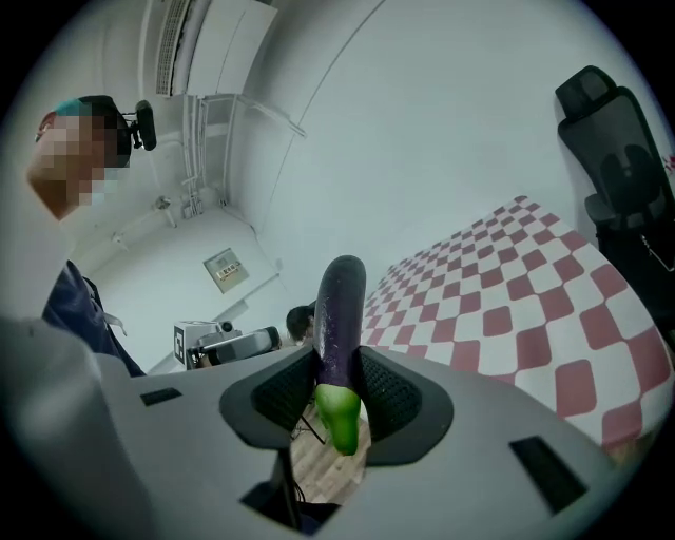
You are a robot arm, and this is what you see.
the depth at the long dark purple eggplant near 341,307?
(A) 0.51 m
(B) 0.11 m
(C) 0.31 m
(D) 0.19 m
B
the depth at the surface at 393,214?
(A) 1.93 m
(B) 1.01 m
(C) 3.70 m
B
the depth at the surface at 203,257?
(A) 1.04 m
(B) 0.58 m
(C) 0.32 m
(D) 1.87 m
D
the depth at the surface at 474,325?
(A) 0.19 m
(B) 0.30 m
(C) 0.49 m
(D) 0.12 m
B
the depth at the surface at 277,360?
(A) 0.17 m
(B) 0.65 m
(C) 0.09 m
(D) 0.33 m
C
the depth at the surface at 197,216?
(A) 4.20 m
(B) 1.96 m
B
